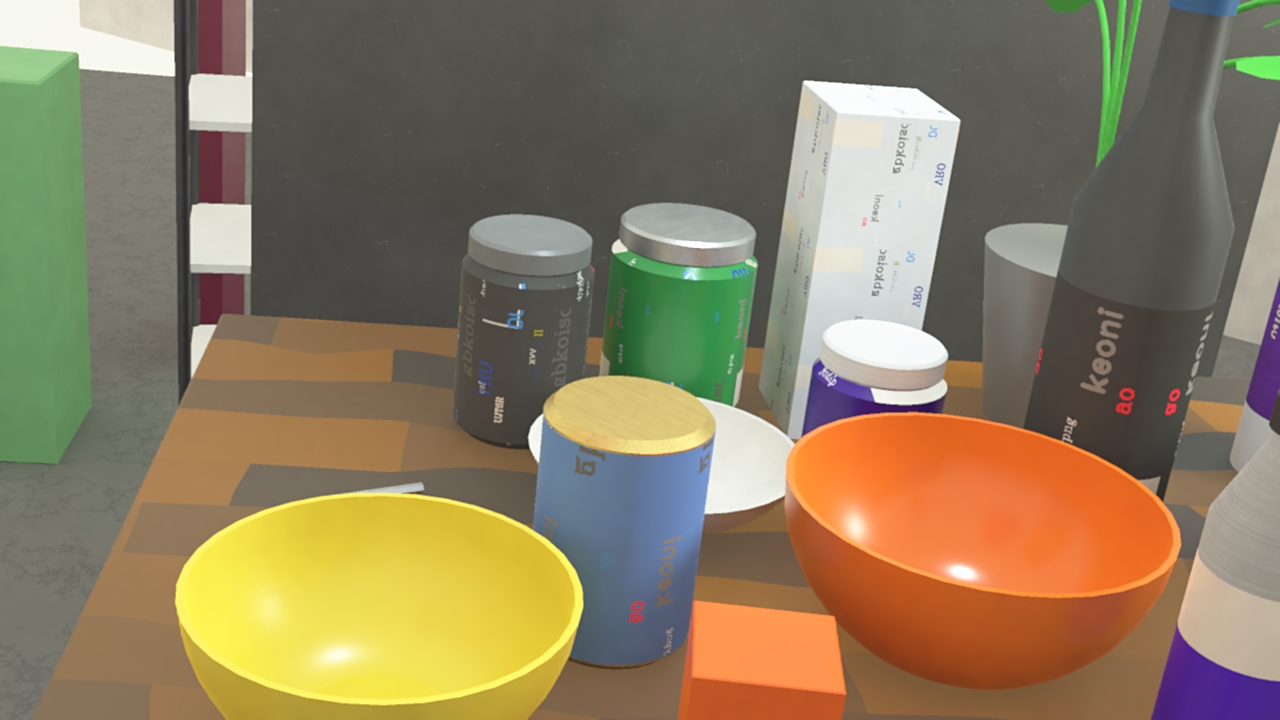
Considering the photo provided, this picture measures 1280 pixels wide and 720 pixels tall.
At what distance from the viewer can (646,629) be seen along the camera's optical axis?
0.65 meters

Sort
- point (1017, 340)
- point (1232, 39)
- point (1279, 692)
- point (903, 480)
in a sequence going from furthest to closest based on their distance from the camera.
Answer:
point (1232, 39) > point (1017, 340) > point (903, 480) > point (1279, 692)

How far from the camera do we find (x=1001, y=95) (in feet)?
3.88

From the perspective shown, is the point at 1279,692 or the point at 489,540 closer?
the point at 1279,692

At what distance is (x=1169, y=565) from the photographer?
634 mm

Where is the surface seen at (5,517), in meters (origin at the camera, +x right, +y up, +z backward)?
(-0.963, -0.239, -2.299)

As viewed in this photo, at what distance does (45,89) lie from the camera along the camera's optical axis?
226.3 cm

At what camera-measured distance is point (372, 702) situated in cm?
50.9

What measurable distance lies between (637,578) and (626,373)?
0.829 feet

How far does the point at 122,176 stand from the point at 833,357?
352.2 centimetres

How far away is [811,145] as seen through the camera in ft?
2.85

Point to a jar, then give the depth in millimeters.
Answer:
[680,299], 846 millimeters

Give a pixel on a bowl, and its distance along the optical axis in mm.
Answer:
(975, 534), 756 mm

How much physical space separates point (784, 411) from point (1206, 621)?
0.36 metres

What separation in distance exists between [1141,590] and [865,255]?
0.29 meters

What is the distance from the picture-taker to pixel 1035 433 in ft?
2.46

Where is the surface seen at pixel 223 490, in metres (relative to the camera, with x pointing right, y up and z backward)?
(-0.211, -0.066, -0.768)

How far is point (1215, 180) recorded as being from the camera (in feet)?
2.32
